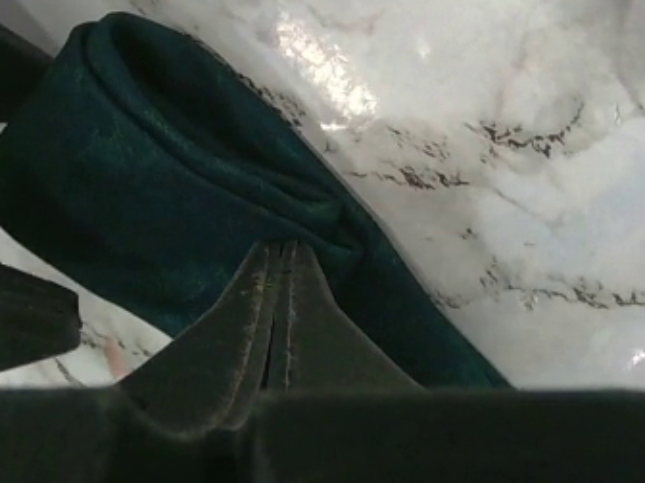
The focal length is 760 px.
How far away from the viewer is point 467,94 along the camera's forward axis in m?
0.143

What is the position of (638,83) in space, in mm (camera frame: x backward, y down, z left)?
(-134, -29, -57)

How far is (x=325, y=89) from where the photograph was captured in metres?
0.151

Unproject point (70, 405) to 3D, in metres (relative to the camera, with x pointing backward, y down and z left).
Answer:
(-0.035, 0.007, 0.012)

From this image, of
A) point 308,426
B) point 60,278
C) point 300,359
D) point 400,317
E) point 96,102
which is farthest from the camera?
point 60,278

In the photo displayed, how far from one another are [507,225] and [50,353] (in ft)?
0.289

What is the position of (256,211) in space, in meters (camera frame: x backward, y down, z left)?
(-0.145, -0.006, 0.013)

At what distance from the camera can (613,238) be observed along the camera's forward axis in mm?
145

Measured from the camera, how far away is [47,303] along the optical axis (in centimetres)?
12.2

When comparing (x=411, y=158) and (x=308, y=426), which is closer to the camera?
(x=308, y=426)

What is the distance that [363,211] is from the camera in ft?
0.513

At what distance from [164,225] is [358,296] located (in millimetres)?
42

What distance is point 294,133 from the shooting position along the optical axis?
0.156 meters

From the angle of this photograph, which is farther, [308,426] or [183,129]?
[183,129]

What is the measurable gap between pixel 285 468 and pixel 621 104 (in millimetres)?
122

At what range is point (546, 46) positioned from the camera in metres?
0.136

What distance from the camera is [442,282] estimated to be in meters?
0.159

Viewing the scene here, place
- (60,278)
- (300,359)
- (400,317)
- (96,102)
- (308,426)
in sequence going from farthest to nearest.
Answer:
(60,278) > (400,317) > (96,102) > (300,359) > (308,426)

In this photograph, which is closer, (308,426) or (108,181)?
(308,426)

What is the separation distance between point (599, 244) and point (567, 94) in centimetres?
3.0

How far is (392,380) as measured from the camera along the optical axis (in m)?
0.083

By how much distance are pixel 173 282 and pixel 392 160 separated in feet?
0.167

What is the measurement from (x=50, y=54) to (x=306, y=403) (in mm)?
154
